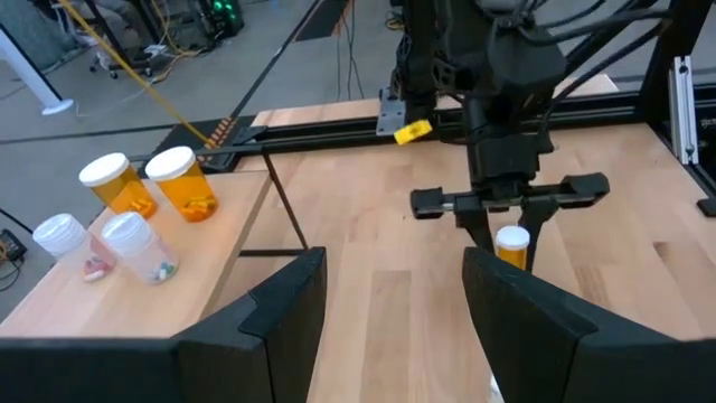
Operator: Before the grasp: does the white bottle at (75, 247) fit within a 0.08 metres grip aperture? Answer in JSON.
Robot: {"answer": true}
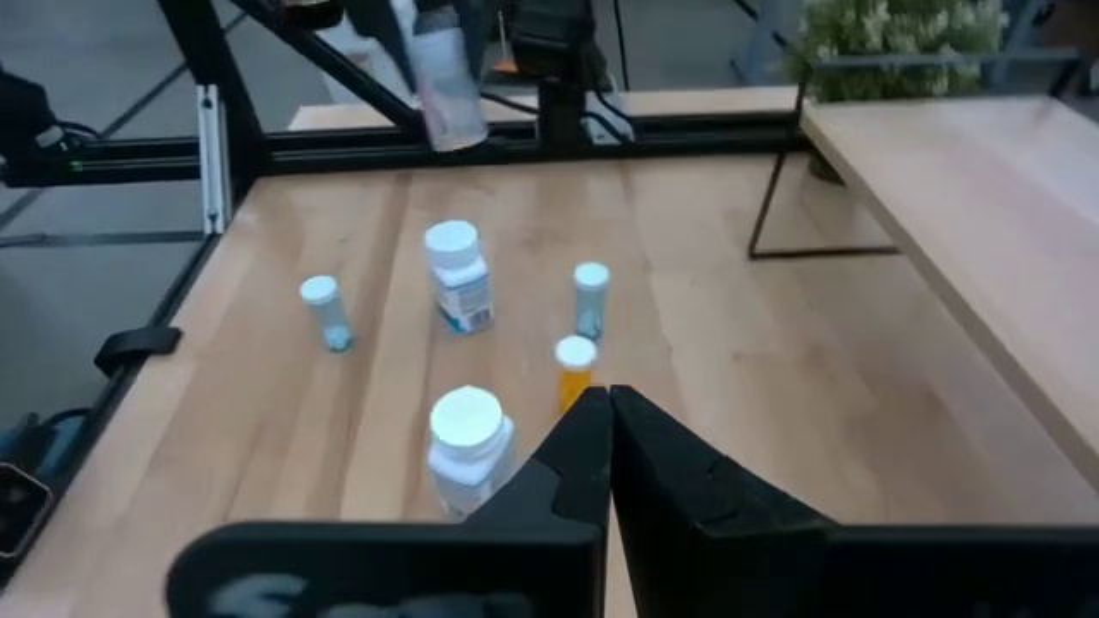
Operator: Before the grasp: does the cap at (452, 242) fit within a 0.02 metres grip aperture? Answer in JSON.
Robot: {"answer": false}
